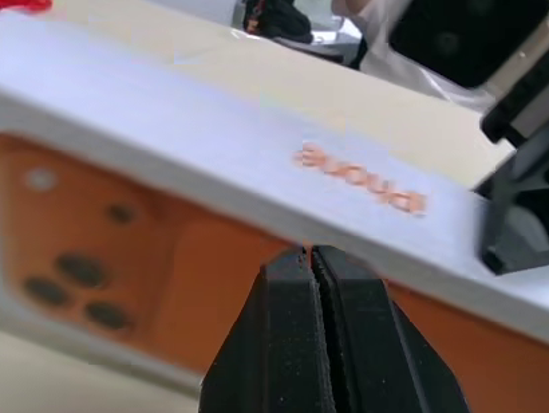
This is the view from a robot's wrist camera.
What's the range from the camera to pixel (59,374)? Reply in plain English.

The photo places pixel (59,374) at a depth of 16.6 centimeters.

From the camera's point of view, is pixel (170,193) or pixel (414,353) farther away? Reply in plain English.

Measured from the camera, the farther of pixel (414,353) and pixel (170,193) is pixel (170,193).

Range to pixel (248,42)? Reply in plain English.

The distance from the camera to pixel (248,42) is 70.0 centimeters.

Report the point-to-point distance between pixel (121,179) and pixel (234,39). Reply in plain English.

The Euclidean distance from pixel (121,179) to pixel (234,39) measures 61.3 centimeters.

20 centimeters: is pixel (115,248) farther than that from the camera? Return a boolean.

false

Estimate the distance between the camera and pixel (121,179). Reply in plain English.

Pixel (121,179) has a depth from the camera of 11.9 centimeters.

